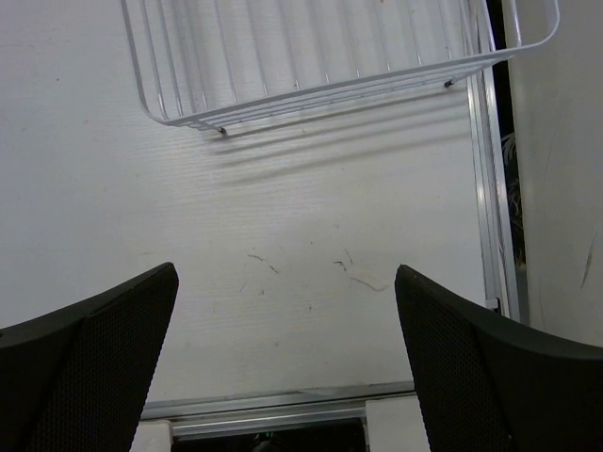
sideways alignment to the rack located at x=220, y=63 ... left by 7.9 cm
